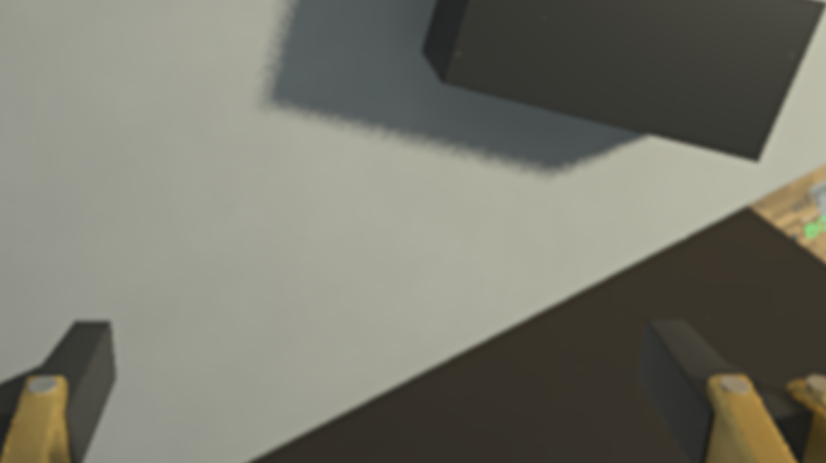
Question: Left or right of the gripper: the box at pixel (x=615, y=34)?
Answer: Right, I think.

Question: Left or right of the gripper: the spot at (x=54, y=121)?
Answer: Left, I think.

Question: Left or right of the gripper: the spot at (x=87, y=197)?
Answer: Left, I think.

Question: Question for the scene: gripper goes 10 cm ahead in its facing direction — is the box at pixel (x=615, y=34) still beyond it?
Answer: yes

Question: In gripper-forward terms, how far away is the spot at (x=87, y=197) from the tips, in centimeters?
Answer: That'd be 36.4 cm.

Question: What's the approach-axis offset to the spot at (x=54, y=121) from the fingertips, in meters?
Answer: Something like 0.366 m.

